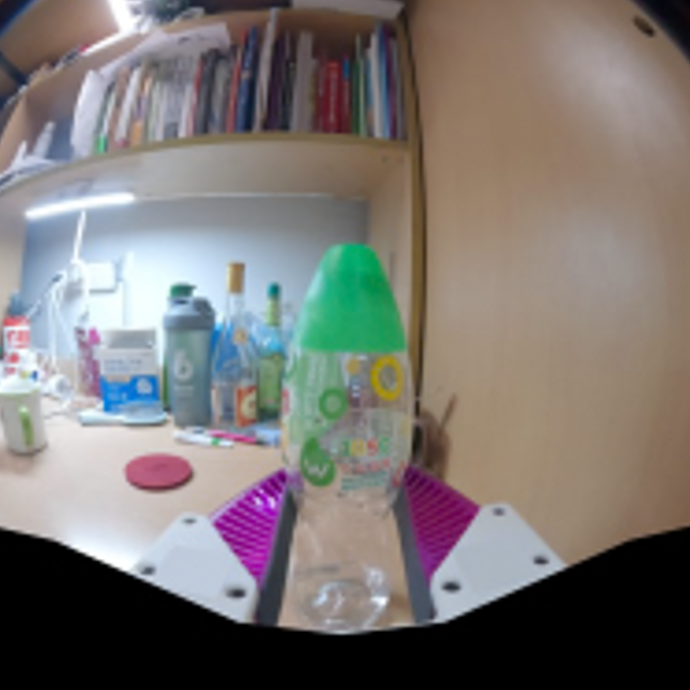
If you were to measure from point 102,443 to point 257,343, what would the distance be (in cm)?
31.7

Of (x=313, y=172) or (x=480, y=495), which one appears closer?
(x=480, y=495)

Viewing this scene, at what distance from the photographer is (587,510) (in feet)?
0.49

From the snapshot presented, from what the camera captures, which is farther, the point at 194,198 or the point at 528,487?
the point at 194,198

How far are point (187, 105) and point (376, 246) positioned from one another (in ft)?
1.50

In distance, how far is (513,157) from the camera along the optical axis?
0.753 feet

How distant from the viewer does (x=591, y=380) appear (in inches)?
6.66

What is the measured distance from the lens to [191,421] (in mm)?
497

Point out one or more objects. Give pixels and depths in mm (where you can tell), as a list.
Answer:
- bookshelf [242, 94]: 381 mm
- round pink coaster [161, 472]: 324 mm
- white cup [20, 417]
- wooden desk [76, 484]
- clear plastic bottle [346, 428]

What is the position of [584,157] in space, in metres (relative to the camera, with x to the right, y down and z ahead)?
(0.169, -0.130, 0.148)

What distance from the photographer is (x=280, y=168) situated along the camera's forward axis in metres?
0.50

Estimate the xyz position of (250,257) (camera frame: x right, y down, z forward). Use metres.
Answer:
(-0.232, -0.214, 0.755)

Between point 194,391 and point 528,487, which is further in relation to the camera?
point 194,391

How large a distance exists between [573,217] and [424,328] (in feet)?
0.97

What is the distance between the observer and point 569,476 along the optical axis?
0.18 m

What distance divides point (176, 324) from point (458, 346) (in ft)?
1.36

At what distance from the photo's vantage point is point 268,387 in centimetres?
54.5

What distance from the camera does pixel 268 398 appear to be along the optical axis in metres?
0.55
